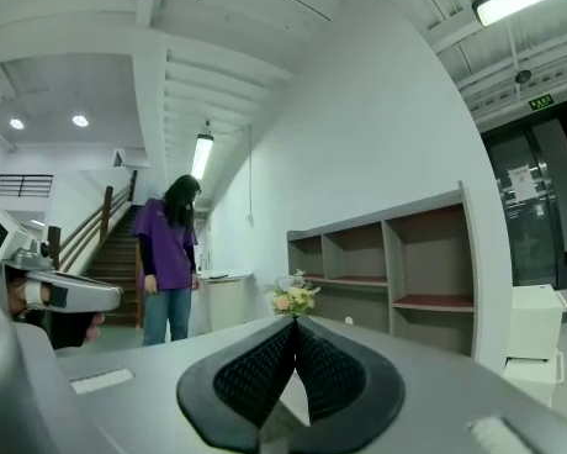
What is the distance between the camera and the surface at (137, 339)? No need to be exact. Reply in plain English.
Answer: The surface at (137, 339) sits about 160 cm away.
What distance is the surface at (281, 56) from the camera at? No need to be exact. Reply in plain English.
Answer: Around 131 cm.
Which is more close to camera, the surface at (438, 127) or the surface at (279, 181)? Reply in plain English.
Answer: That's the surface at (438, 127).
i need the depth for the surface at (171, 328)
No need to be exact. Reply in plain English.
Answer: 107 cm or so.
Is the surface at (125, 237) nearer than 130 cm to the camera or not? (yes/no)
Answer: No
